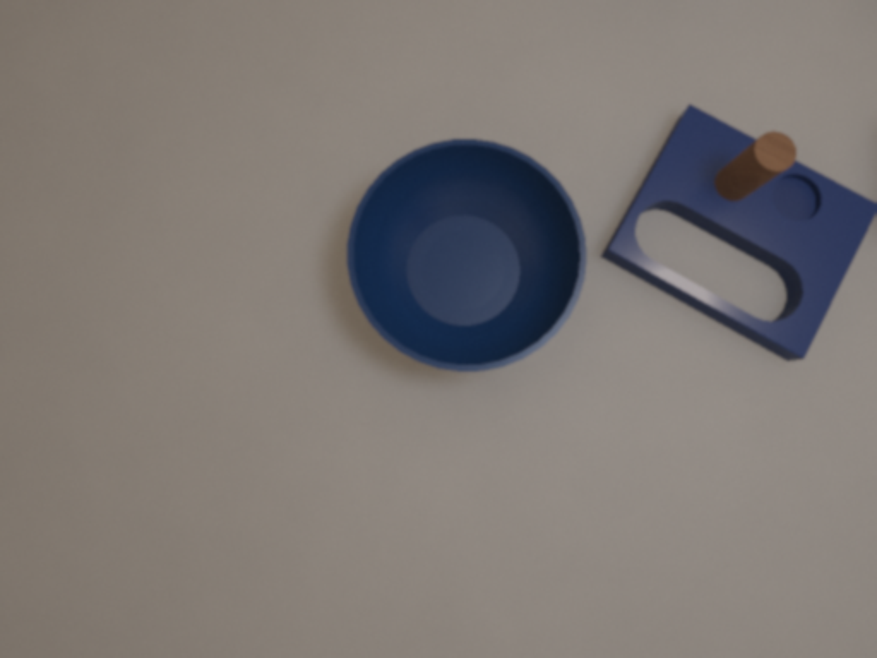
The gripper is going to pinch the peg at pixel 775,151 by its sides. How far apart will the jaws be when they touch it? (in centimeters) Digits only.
1.9
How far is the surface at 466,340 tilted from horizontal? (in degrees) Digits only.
43
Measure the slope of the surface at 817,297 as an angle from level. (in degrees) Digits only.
0
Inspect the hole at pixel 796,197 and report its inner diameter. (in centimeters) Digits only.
2.6
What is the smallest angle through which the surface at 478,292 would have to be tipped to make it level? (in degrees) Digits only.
0
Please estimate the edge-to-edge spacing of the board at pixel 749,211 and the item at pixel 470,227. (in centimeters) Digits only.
2.5
